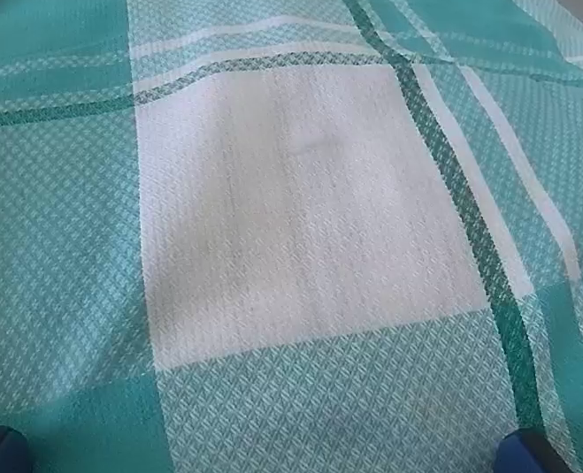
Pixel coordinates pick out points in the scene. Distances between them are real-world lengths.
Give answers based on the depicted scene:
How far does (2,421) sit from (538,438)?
100 mm

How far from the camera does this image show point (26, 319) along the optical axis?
0.098 m

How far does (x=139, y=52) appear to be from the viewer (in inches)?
6.06

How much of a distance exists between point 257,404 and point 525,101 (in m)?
0.128

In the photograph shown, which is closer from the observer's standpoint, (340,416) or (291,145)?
(340,416)

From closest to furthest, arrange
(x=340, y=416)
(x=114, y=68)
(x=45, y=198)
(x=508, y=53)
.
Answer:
(x=340, y=416) < (x=45, y=198) < (x=114, y=68) < (x=508, y=53)

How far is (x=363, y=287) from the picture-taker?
112 millimetres

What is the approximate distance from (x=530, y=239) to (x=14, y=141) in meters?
0.133

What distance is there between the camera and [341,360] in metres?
0.102

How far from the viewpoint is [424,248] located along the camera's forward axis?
4.70 inches

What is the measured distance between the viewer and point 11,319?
9.8 cm

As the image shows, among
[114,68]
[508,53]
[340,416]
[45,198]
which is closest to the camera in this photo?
[340,416]

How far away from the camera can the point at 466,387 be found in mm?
101

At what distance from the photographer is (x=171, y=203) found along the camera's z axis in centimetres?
11.8

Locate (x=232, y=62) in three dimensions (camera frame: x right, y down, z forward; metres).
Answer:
(-0.017, -0.051, 0.152)

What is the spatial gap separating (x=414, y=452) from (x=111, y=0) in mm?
172

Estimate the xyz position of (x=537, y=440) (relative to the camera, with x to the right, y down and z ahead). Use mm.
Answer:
(47, 37, 89)

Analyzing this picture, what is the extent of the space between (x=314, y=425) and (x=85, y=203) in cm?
7.0

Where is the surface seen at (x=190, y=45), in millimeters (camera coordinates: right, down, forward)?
(-30, -59, 157)

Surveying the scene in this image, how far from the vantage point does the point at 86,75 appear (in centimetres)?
14.6

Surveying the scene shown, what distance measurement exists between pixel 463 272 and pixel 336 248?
29 mm

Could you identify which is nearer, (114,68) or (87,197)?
(87,197)

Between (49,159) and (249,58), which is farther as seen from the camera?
(249,58)
